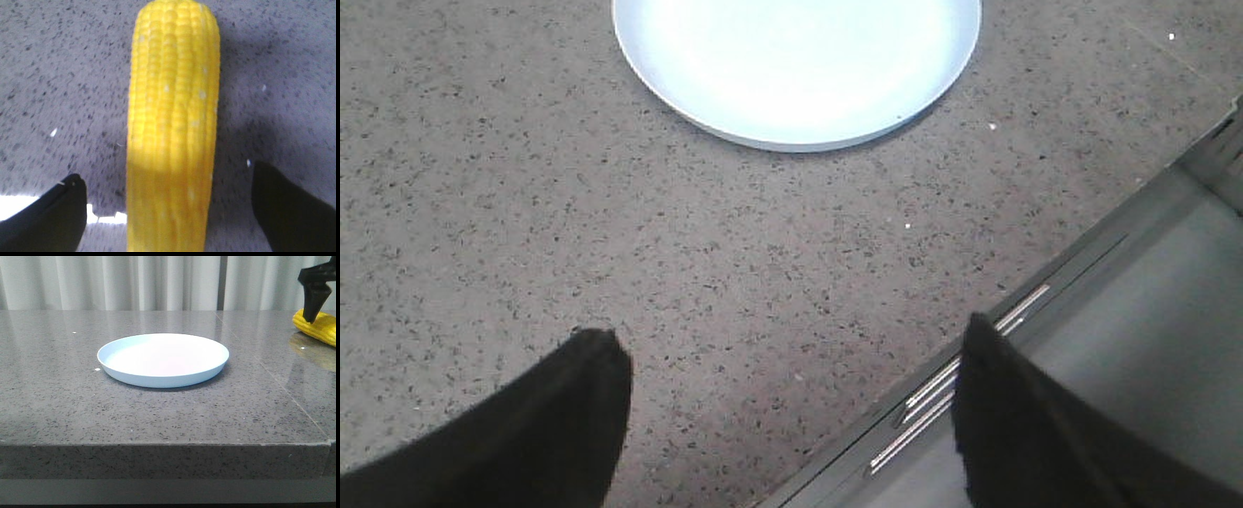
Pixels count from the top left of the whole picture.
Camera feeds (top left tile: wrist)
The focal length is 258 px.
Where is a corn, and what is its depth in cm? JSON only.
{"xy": [173, 116], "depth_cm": 12.8}
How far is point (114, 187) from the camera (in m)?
0.17
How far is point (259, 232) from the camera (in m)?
0.17
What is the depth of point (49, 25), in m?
0.17
